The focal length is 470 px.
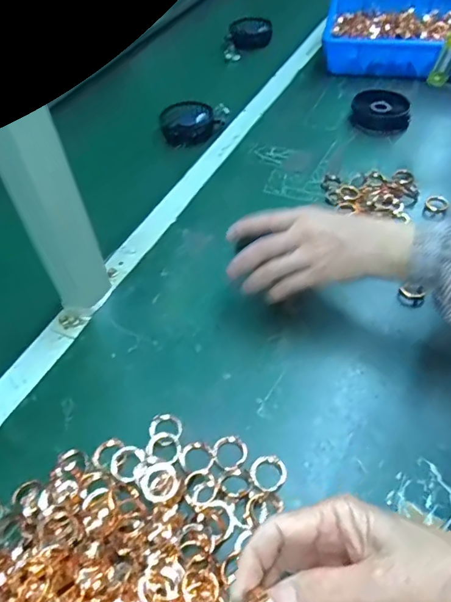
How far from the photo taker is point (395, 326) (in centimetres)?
49.4

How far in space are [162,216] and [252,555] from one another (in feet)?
1.42

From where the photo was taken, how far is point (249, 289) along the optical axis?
46.1cm

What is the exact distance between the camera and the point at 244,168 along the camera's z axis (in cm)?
66.2

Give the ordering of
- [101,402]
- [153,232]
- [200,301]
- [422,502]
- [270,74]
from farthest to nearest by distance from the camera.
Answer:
[270,74] → [153,232] → [200,301] → [101,402] → [422,502]

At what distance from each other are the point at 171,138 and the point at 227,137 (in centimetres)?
9.3

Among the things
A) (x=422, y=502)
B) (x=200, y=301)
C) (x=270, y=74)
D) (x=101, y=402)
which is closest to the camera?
(x=422, y=502)

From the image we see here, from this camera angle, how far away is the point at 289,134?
70.9 cm

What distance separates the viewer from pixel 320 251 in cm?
43.0

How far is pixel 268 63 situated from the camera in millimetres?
902

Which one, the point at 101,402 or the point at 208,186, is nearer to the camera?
the point at 101,402

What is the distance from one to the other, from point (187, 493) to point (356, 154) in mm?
499

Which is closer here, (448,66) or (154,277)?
(154,277)

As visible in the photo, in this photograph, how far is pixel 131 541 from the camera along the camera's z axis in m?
0.35

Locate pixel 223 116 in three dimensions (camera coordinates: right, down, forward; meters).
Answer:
(-0.003, -0.305, 0.784)

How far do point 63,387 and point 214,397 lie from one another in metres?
0.15

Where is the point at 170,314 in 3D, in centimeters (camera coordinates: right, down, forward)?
(-5.8, 1.4, 50.4)

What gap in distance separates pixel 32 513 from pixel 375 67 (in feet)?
2.60

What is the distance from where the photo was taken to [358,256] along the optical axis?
42.4 centimetres

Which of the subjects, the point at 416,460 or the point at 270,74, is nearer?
the point at 416,460

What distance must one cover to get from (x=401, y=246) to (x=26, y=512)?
37.5cm

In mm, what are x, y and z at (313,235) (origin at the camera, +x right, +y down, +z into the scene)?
(81, -60, 434)

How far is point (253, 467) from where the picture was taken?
1.255 feet
